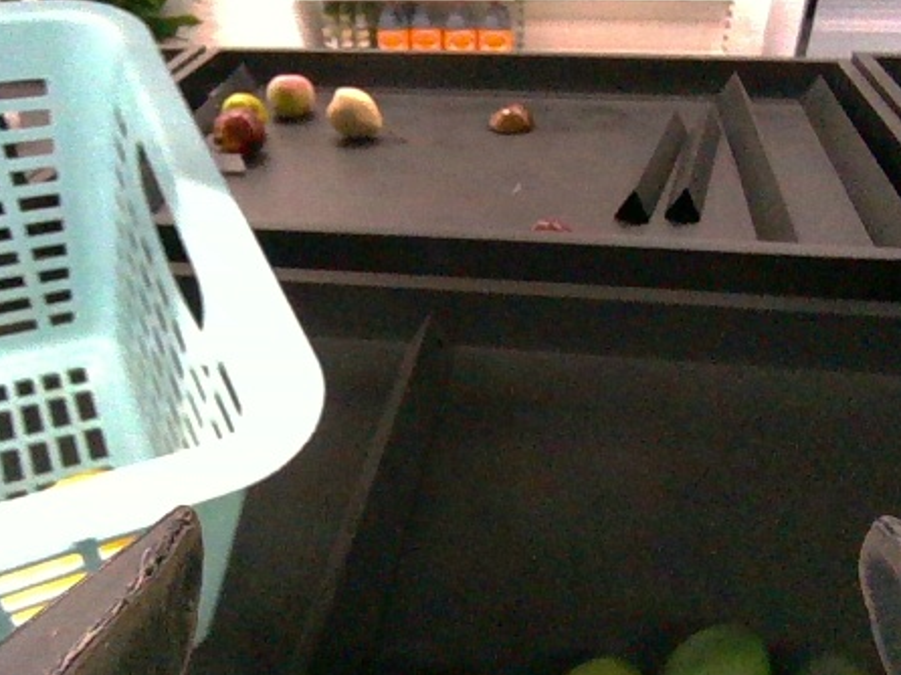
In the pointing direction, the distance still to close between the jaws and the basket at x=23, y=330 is 0.31 meters.
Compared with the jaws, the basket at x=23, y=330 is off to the left.
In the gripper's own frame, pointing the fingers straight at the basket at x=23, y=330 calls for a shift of 0.25 meters left and 0.14 meters down.
